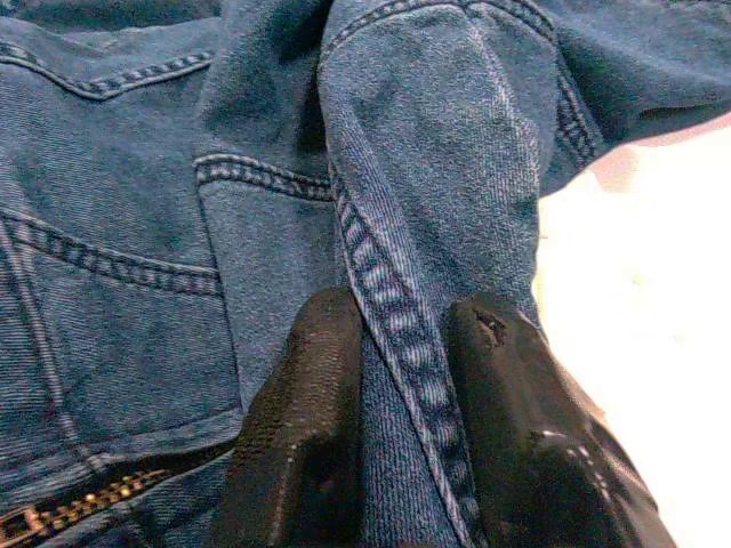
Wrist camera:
Question: Determine whether the spot at [34, 491] or the spot at [18, 56] is closer to the camera.
Answer: the spot at [34, 491]

Question: What's the depth of the spot at [425, 311] in this frame?
Answer: Roughly 9 centimeters from the viewpoint.

Question: Depth comparison between the spot at [257, 351] and the spot at [448, 432]: which is farther?
Answer: It's the spot at [257, 351].

Question: How far away from the viewer does the spot at [578, 105] sit?
Answer: Roughly 15 centimeters.

